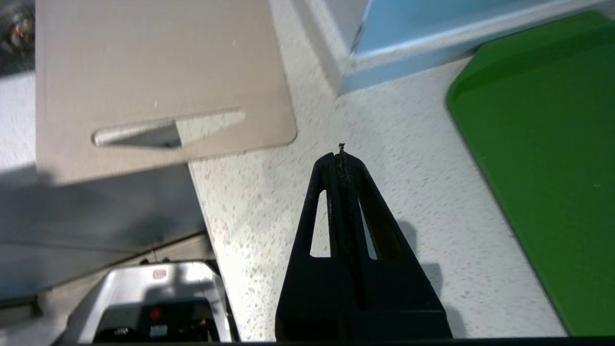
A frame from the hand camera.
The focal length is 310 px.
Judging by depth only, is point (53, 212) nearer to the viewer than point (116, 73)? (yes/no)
no

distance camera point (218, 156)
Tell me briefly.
About 31.6 cm.

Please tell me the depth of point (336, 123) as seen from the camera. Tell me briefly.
Depth: 33.6 cm.

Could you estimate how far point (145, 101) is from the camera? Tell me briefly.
32.4 cm, roughly.

